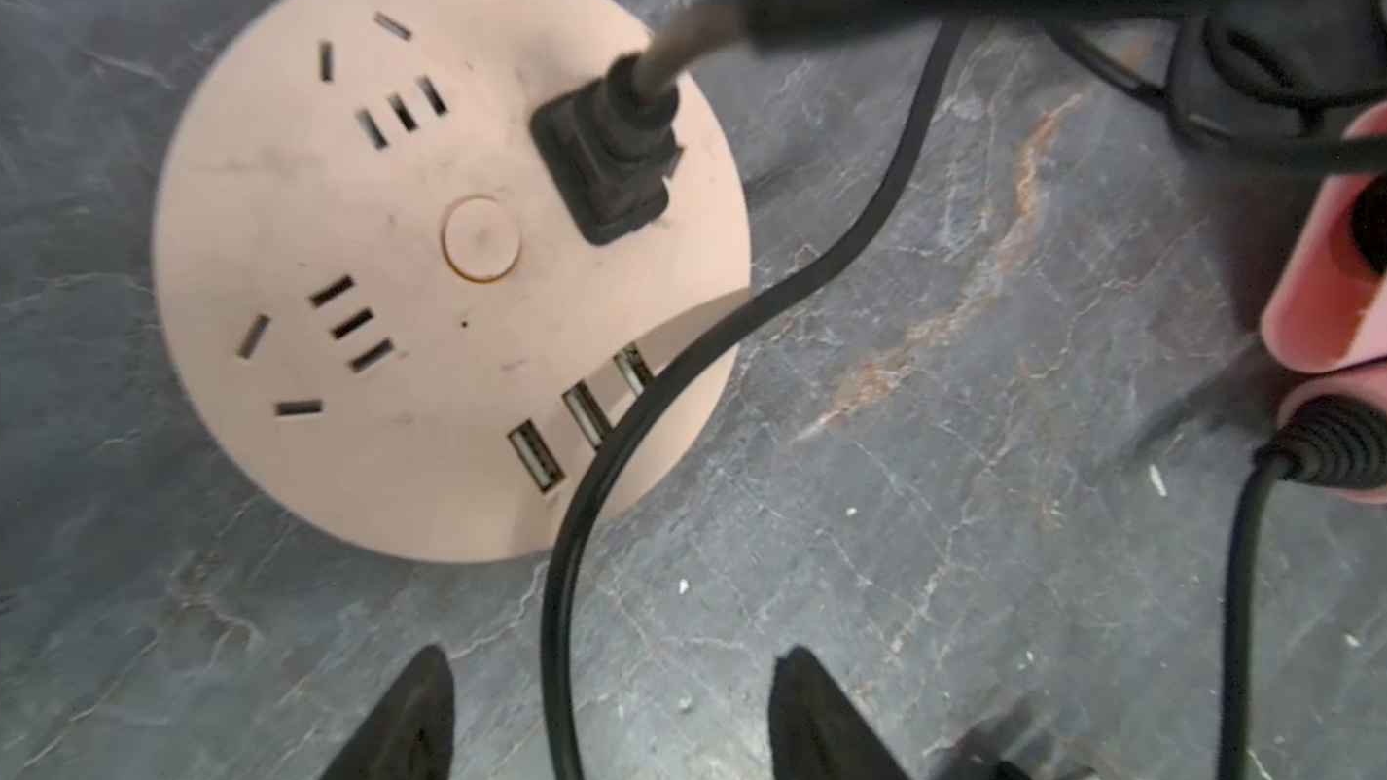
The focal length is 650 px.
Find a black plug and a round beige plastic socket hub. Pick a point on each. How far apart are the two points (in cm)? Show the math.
Black plug: pixel (600, 128), depth ≈ 10.3 cm
Round beige plastic socket hub: pixel (412, 347), depth ≈ 11.7 cm
Difference across the image ≈ 4.8 cm
Depth difference = 11.7 - 10.3 = 1.4 cm
Distance = √(difference across the image² + depth difference²) = √(4.8² + 1.4²) = 5.0 cm
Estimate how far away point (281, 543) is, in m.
0.135
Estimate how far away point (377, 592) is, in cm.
13.8
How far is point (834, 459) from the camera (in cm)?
16.5
